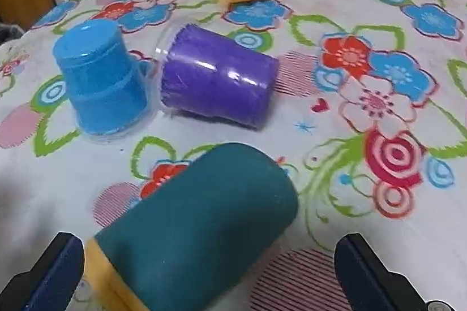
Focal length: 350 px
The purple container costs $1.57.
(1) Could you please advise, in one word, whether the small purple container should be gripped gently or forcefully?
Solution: Gently
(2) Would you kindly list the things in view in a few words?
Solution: Blue container, purple container, dark teal rounded object, floral cloth
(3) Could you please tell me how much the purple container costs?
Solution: The purple container costs $1.57.
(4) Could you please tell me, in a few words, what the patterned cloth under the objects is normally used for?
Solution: Covering a surface
(5) Looking at the picture, what's the actual width of the object seen at (197, 231), in inches? Number only.
Solution: 2.5
